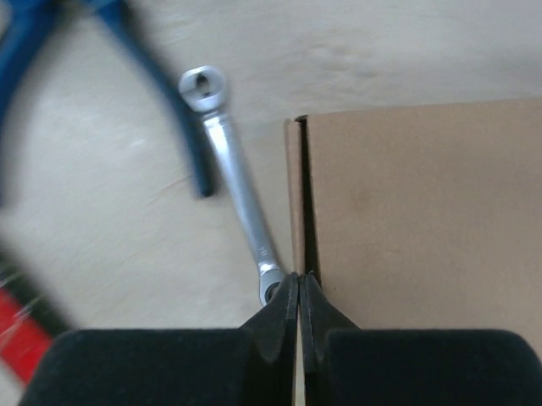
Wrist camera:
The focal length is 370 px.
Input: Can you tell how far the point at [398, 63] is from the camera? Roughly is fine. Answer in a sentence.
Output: I'd say 200 mm.
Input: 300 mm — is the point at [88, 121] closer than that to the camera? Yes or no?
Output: yes
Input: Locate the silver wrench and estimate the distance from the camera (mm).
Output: [235, 182], 204 mm
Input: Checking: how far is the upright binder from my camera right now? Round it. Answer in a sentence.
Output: The camera can't see the upright binder from here.
